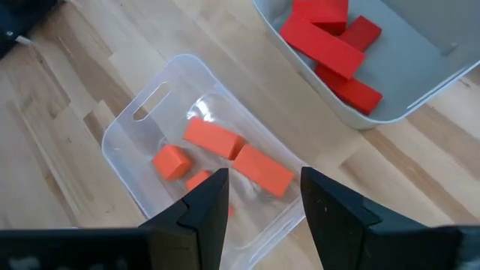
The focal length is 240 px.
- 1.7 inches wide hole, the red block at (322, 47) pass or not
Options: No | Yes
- Yes
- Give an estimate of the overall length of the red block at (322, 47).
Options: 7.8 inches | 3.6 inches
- 3.6 inches
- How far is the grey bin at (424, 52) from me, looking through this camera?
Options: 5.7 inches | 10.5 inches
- 10.5 inches
